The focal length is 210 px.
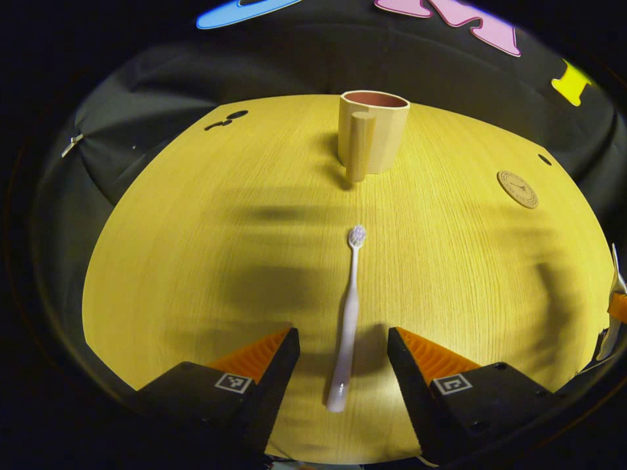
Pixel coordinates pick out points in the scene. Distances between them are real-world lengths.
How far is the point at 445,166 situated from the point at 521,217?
5.60 inches

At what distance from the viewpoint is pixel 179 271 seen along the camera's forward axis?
178 millimetres

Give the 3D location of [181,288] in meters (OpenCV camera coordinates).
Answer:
(-0.129, 0.056, 0.167)

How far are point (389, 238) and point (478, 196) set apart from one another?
156 millimetres

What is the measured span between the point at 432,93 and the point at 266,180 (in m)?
0.467

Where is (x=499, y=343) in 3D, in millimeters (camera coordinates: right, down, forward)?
(165, 115, 107)

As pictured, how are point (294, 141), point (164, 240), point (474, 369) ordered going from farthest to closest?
point (294, 141), point (164, 240), point (474, 369)

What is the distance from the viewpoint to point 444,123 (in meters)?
0.317

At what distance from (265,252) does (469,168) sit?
306 millimetres

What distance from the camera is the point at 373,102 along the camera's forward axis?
7.58 inches

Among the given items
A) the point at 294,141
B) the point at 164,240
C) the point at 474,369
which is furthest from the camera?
the point at 294,141

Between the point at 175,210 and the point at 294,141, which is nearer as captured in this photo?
the point at 175,210

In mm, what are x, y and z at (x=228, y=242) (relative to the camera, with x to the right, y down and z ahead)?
(-82, 8, 191)

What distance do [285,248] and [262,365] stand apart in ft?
0.378

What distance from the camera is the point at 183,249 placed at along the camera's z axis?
19.1 centimetres

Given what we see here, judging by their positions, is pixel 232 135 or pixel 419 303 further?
pixel 232 135

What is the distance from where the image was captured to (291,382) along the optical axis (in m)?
0.119

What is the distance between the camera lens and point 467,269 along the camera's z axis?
0.155 metres

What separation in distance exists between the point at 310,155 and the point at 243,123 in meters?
0.212

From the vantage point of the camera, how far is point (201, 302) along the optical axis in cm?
15.9

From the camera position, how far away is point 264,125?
32.7 cm

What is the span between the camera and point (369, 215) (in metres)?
0.197
